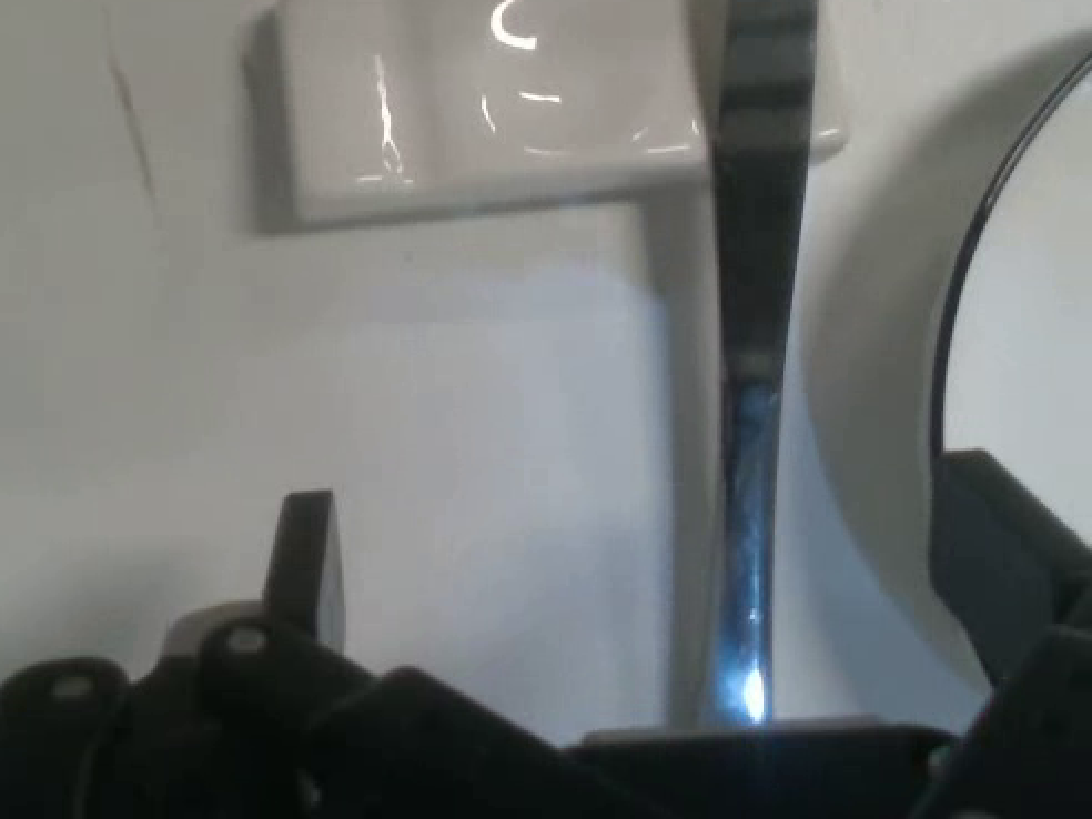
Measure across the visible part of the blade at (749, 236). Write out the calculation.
Real span ≈ 1.5 cm
Edges: (718, 234), (797, 240)
Span in pixels = sqrt((797 - 718)^2 + (240 - 234)^2) = 79 px
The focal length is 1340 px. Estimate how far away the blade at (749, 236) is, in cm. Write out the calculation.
Distance from the camera = focal length * real span / span in pixels = 1340 * 1.5 / 79 = 25.4 cm
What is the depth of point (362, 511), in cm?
26.0
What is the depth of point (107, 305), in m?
0.260
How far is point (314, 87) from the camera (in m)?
0.246
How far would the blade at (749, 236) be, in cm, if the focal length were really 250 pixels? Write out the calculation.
Distance from the camera = focal length * real span / span in pixels = 250 * 1.5 / 79 = 4.7 cm
